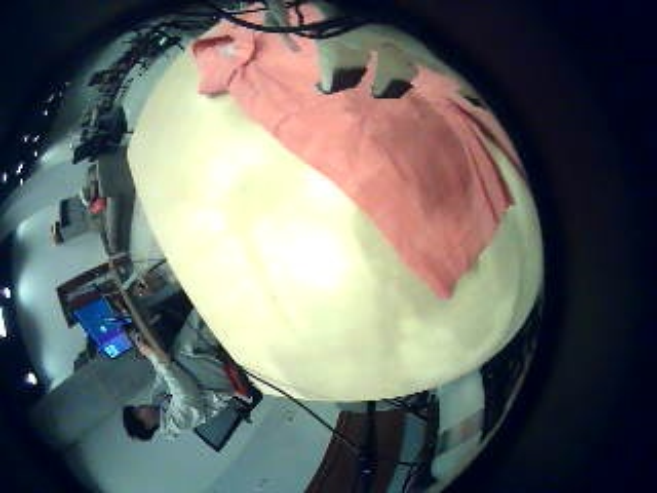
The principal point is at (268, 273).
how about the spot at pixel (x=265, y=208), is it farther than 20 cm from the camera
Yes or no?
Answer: No.
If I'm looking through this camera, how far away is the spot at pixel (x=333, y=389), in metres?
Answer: Estimated at 0.205 m.
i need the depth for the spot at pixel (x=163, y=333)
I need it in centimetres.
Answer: 120.7 cm.
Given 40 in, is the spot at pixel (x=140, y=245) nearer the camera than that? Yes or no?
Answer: No.
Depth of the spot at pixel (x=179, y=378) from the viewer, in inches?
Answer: It's roughly 27.7 in from the lens.
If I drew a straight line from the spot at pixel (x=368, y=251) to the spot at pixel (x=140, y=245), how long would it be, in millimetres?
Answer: Roughly 3342 mm.
